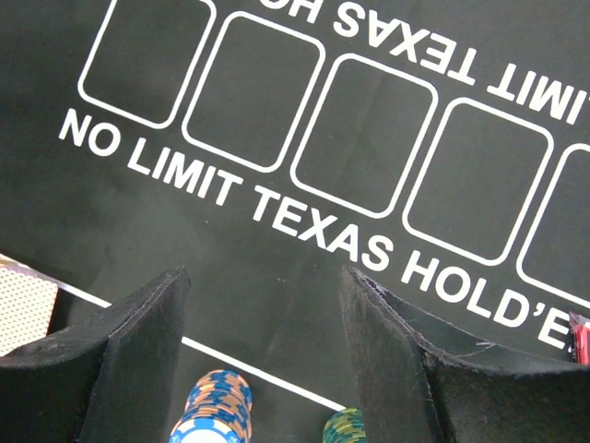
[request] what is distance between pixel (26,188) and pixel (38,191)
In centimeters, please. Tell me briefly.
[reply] Close to 0.9 centimeters.
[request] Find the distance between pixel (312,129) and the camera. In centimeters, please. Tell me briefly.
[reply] 26.6 centimeters, roughly.
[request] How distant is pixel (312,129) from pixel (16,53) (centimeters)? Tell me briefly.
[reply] Looks like 21.3 centimeters.
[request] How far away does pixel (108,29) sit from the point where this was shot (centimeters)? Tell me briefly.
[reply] Its depth is about 26.5 centimeters.
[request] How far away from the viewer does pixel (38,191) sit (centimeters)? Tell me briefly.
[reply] It's 26.4 centimeters away.
